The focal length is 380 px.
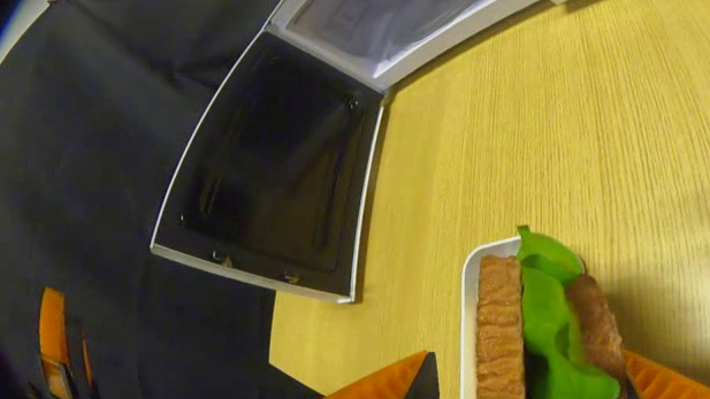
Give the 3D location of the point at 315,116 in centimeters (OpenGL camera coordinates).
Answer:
(-5.6, 11.8, -47.0)

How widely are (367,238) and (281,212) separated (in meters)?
0.108

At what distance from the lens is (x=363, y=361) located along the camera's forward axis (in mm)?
365

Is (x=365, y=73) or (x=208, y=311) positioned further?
(x=208, y=311)

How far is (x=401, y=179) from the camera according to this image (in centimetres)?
42.0

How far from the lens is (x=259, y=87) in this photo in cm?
43.7

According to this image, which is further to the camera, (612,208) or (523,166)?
(523,166)

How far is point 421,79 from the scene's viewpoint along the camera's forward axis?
19.16 inches

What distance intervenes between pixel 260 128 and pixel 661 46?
0.414 m

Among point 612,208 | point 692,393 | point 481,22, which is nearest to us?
point 692,393

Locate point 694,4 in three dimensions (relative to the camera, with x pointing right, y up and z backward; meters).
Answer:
(0.257, 0.201, -0.168)

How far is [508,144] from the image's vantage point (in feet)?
0.964

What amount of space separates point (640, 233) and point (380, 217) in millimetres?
294

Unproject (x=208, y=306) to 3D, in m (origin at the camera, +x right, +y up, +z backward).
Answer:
(-0.502, -0.362, -1.084)

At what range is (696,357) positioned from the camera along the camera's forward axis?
11.0 cm

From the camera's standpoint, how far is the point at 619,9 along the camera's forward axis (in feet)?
0.783

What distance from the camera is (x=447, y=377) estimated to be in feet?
0.847

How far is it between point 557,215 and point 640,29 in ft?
0.677

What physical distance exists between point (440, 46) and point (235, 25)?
0.696m

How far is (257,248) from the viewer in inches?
14.40

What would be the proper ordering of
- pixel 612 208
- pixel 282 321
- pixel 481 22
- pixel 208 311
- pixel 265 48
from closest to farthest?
pixel 612 208 → pixel 481 22 → pixel 265 48 → pixel 282 321 → pixel 208 311

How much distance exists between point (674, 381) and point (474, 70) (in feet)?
1.315

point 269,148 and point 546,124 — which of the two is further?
point 269,148
